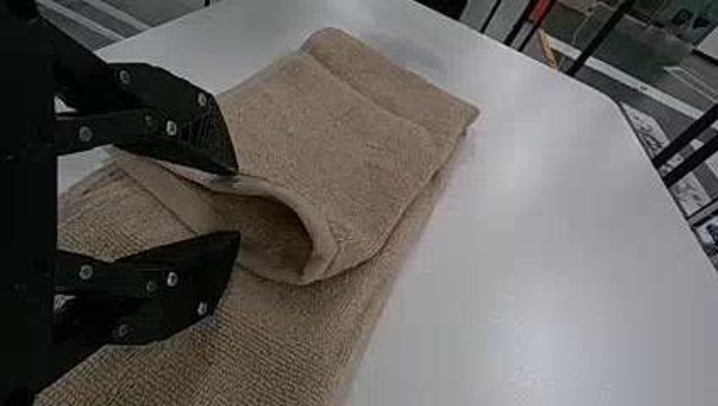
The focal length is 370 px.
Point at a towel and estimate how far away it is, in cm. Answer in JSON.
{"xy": [273, 352], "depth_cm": 16.4}
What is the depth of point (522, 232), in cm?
30.3
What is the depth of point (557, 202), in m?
0.35
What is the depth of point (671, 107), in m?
4.18
